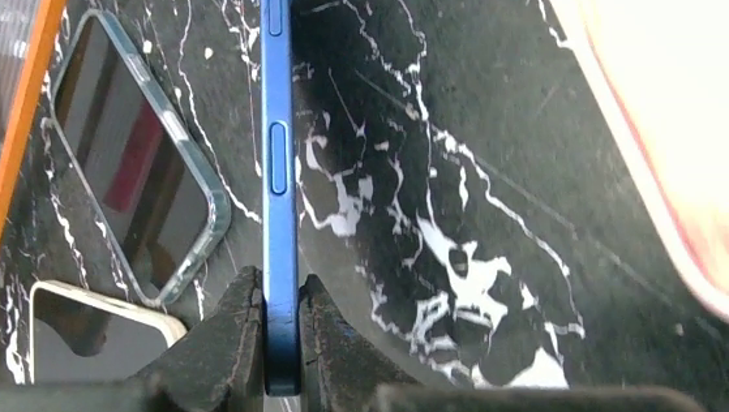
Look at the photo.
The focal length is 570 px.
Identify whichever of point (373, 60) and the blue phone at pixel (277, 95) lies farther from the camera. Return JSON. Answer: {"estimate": "point (373, 60)"}
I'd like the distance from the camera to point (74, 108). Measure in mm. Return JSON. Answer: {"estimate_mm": 293}
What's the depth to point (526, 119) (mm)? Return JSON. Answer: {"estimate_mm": 165}
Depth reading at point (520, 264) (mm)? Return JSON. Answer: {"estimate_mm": 167}
